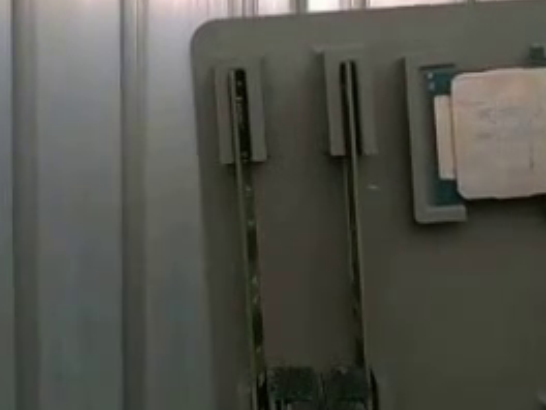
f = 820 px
Q1. Give the depth of the grey holder at (491, 330) relative to the camera. Use centimeters. Tell me briefly.
A1. 29.5 cm.

Q2. Tell me the distance from the camera to the spot at pixel (482, 32). Use centimeters. Tell me briefly.
A2. About 28.4 cm.

Q3. depth of the processor chip at (509, 135)
Use centimeters. Tell me briefly.
A3. Approximately 27.4 cm.

Q4. Work out how far the slatted metal table at (15, 143) is from the camera's viewpoint. Use centimeters. Tell me briefly.
A4. I'd say 29.3 cm.

